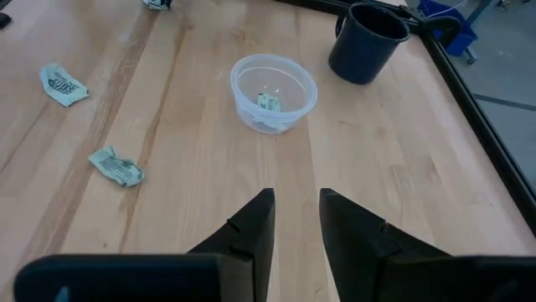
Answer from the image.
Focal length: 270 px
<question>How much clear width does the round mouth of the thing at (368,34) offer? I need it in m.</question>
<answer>0.079</answer>
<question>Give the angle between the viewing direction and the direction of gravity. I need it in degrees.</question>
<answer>38</answer>
